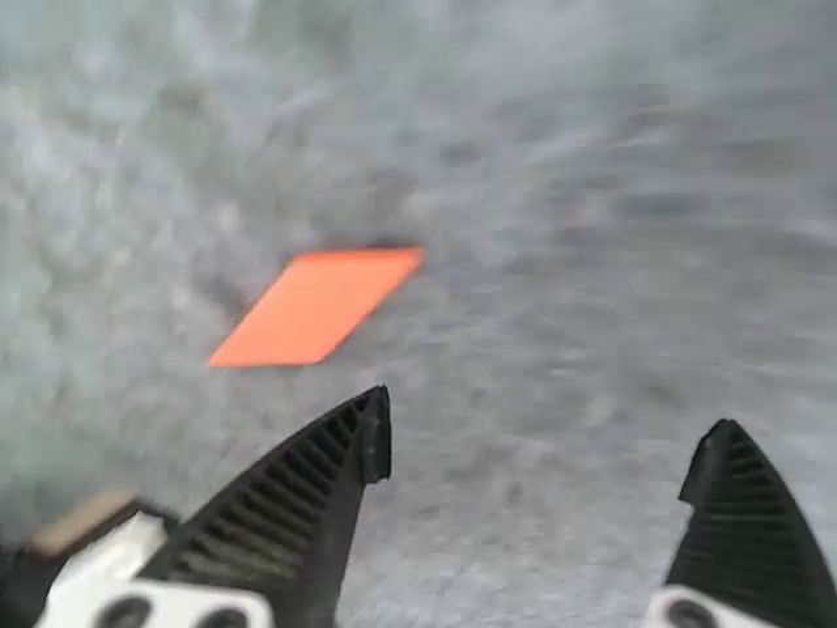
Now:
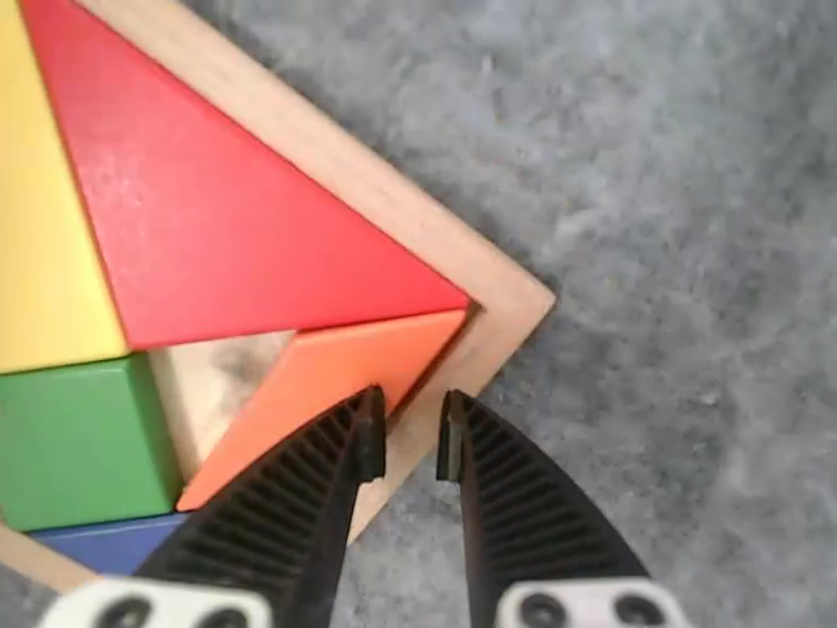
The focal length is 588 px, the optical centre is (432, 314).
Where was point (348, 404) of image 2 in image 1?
on the gripper
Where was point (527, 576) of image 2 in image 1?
on the gripper
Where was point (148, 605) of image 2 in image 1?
on the gripper
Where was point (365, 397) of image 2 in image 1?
on the gripper
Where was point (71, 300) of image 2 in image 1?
out of view
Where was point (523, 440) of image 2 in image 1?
on the gripper
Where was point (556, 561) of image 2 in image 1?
on the gripper
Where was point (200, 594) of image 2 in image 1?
on the gripper
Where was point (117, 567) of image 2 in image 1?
out of view
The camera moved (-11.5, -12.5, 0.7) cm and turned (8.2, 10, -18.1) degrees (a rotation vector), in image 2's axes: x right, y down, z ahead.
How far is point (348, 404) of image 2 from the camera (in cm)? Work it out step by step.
Match in image 1: it moves with the camera, so can't triangulate
Depth ≈ 11.6 cm
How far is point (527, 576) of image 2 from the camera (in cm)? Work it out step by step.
Match in image 1: it moves with the camera, so can't triangulate
Depth ≈ 8.1 cm
